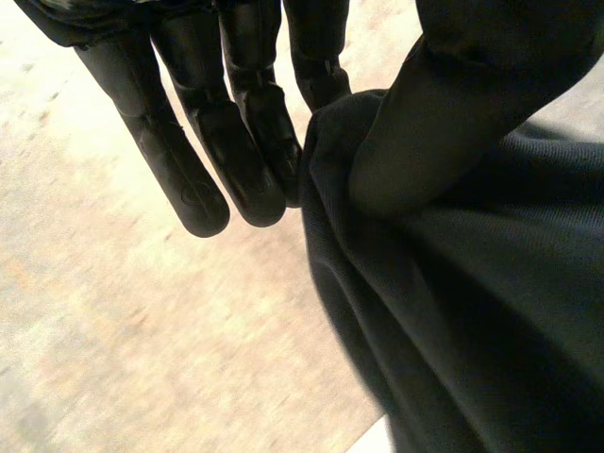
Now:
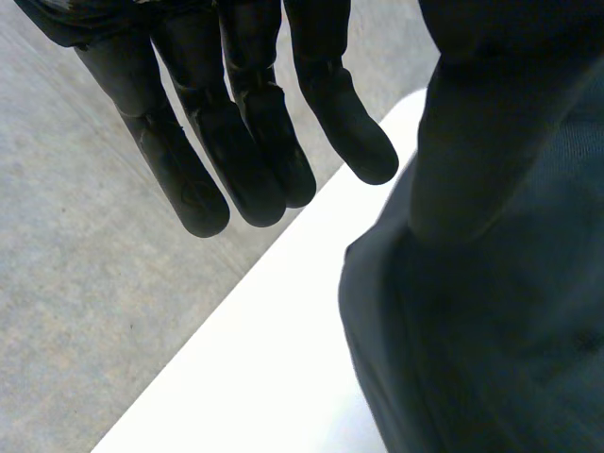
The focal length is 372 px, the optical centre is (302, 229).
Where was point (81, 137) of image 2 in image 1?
[252, 248]
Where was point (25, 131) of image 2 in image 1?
[209, 244]
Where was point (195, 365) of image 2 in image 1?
out of view
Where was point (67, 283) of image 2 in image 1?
[222, 389]
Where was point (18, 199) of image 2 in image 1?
[194, 304]
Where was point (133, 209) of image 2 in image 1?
[289, 319]
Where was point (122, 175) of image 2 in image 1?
[282, 285]
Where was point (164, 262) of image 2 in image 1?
[312, 378]
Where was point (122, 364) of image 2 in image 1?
out of view
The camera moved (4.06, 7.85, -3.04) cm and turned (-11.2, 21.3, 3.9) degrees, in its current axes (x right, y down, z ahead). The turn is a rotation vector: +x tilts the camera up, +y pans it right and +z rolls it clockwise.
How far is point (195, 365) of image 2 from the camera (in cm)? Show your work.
In image 1: out of view, so can't triangulate
Estimated depth ≈ 63.8 cm
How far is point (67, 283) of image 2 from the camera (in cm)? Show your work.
In image 1: (222, 389)
Lens distortion: small
Without the rotation = (222, 389) rotated by (11.2, -21.3, -3.9) degrees = (79, 336)
Shift in y = 336 - 283 = 53 px
Pixels from centre = 336 - 229 = 107 px
Depth = (focal length · move down - pixels from centre · move ahead) / shift = (372 · 7.85 - 107 · (-3.04)) / 53 = (2920.2 - (-325.28)) / 53 = 3245.48 / 53 = 61.2 cm
